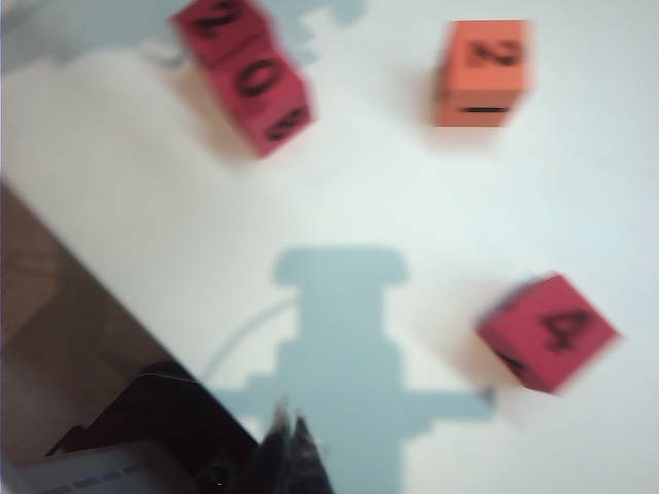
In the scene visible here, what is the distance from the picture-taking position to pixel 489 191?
0.337m

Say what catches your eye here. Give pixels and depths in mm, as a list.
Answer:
- orange block [485, 73]: 301 mm

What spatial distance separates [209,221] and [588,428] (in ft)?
0.953

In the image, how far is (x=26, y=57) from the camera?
382 millimetres

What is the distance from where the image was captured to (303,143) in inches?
13.87

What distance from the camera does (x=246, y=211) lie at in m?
0.343

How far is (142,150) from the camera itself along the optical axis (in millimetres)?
358

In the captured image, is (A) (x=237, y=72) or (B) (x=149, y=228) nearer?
(A) (x=237, y=72)

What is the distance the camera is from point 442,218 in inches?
13.16

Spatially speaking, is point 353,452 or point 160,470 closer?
point 353,452

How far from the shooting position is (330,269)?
0.331 m

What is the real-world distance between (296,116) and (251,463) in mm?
283

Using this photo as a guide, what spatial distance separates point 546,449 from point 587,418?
3.3cm

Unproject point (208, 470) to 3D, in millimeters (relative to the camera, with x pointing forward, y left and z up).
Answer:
(892, 241, -428)

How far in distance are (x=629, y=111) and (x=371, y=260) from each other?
0.719ft

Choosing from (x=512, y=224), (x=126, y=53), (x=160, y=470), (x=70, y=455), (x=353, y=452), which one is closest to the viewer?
(x=353, y=452)

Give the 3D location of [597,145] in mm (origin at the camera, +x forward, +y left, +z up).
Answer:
(340, -189, 72)

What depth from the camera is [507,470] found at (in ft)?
0.978
